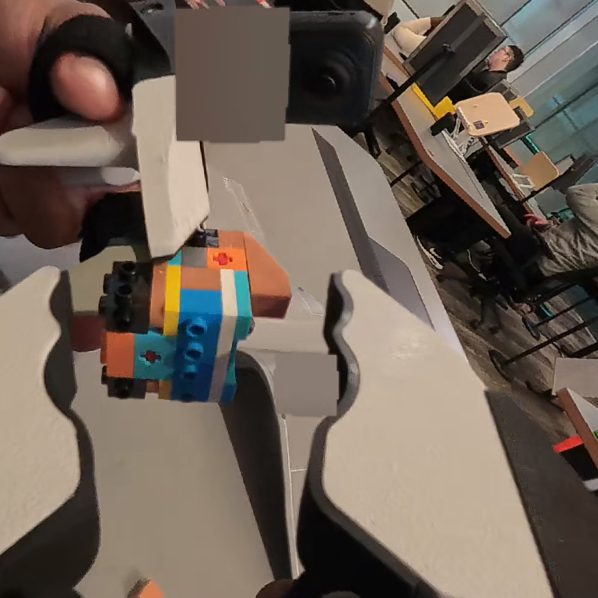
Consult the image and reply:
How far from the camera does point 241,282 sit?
13.0 cm

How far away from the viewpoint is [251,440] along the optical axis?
314mm

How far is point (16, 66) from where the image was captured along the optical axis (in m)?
0.188

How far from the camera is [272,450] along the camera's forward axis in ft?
1.063

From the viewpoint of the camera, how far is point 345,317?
11.3cm

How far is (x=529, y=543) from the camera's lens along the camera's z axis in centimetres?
7.4

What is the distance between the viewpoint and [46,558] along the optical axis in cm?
6.3

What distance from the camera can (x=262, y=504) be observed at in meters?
0.293
